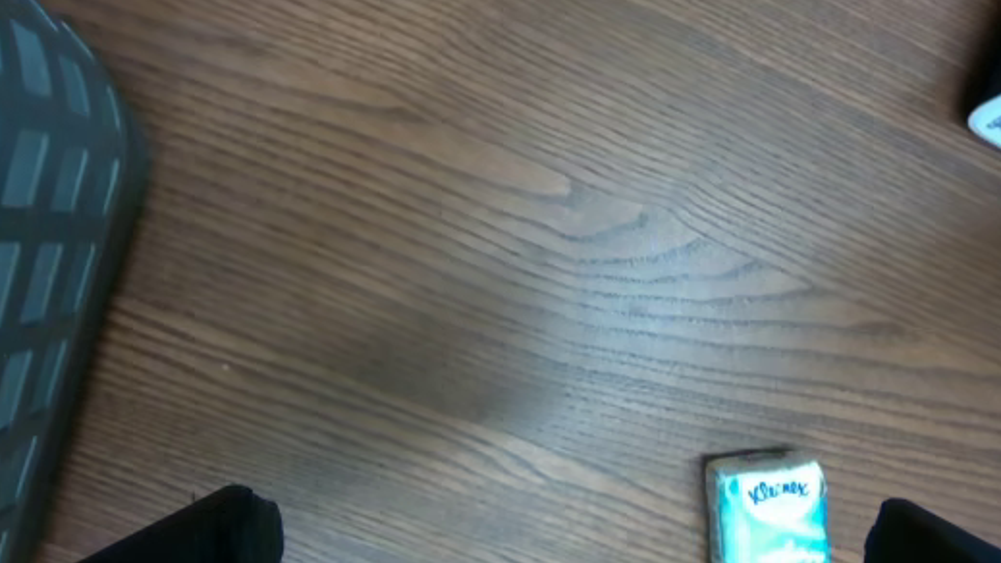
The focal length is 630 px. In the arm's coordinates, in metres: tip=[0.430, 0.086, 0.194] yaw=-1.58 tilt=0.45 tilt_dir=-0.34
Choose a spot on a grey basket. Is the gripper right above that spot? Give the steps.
Grey basket: at (45, 134)
Spot straight below the gripper: (500, 364)
Gap right in the picture ~ -0.137 m
Gap up in the picture ~ 0.079 m
Picture right, in the arm's axes = (cos(yaw), sin(yaw)) = (cos(-1.58), sin(-1.58)) = (-0.009, -1.000)
Picture up, in the arm's axes = (-sin(yaw), cos(yaw)) = (1.000, -0.009)
Move = gap right * picture right + gap up * picture up = -0.137 * (-0.009, -1.000) + 0.079 * (1.000, -0.009) = (0.080, 0.136) m
Goal = tip + move = (0.430, 0.086) + (0.080, 0.136) = (0.510, 0.222) m
Length of the move = sqrt(0.080**2 + 0.136**2) = 0.158 m
Lined up (within 0.02 m)? 0.158 >= 0.02, so no
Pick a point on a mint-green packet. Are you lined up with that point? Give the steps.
Mint-green packet: at (764, 486)
Spot straight below the gripper: (500, 364)
Gap right in the picture ~ 0.120 m
Gap up in the picture ~ -0.054 m
Picture right, in the arm's axes = (cos(yaw), sin(yaw)) = (cos(-1.58), sin(-1.58)) = (-0.009, -1.000)
Picture up, in the arm's axes = (-sin(yaw), cos(yaw)) = (1.000, -0.009)
Move = gap right * picture right + gap up * picture up = 0.120 * (-0.009, -1.000) + (-0.054) * (1.000, -0.009) = (-0.055, -0.120) m
Goal = tip + move = (0.430, 0.086) + (-0.055, -0.120) = (0.375, -0.034) m
Length of the move = sqrt((-0.055)**2 + (-0.120)**2) = 0.132 m
Lined up (within 0.02 m)? 0.132 >= 0.02, so no
